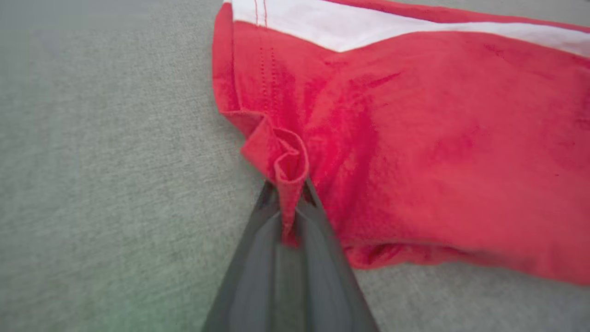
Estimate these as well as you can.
I want to know how far the surface at (168, 293) is from the camera. [cm]
Answer: Approximately 6.7 centimeters.
distance camera the surface at (66, 148)
[cm]
Answer: Approximately 8.6 centimeters.
Which is closest to the camera between the surface at (50, 88) and the surface at (502, 86)?
Answer: The surface at (50, 88).
Which is further into the scene, the surface at (71, 163) or the surface at (197, 60)?
Answer: The surface at (197, 60).
How far is the surface at (74, 99) from where the picture was taken (cm)?
Answer: Approximately 9.8 centimeters.
